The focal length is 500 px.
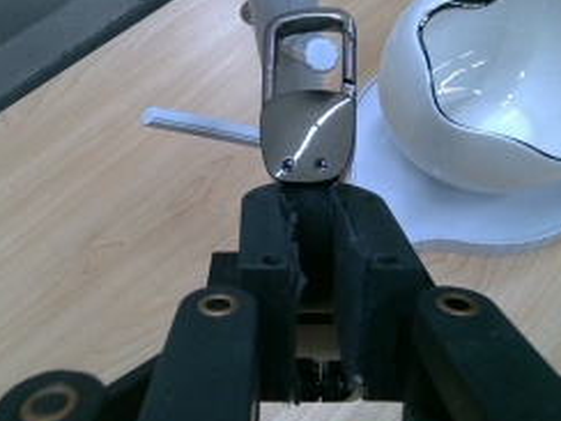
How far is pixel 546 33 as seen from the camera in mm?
307

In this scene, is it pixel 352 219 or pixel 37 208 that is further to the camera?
pixel 37 208

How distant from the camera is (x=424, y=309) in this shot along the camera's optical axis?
73mm

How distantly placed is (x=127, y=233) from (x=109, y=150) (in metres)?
0.079

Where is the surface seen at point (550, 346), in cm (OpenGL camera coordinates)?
(14.5, -7.3, -27.6)

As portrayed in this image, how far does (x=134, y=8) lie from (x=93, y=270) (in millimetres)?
1326

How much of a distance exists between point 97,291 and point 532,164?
0.858 ft

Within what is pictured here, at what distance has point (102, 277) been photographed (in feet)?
1.053

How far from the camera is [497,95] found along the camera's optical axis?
1.090 ft

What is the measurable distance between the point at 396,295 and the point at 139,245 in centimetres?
27.6

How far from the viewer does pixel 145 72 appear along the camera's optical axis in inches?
16.54

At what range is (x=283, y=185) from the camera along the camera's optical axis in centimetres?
12.1

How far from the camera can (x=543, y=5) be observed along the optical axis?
29.9 centimetres

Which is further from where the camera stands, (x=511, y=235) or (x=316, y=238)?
(x=511, y=235)

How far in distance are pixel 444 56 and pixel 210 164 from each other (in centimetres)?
17.4

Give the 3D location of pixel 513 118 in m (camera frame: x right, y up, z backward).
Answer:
(0.153, 0.061, -0.332)

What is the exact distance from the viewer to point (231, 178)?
1.159 ft

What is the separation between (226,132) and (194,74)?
25.3 centimetres

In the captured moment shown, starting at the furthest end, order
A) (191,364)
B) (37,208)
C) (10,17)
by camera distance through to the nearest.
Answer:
1. (10,17)
2. (37,208)
3. (191,364)

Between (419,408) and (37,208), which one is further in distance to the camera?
(37,208)

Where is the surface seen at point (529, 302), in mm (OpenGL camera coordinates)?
(141, -52, -290)

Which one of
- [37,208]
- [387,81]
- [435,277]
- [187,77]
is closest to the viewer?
[387,81]

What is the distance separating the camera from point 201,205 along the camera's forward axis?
0.343 metres
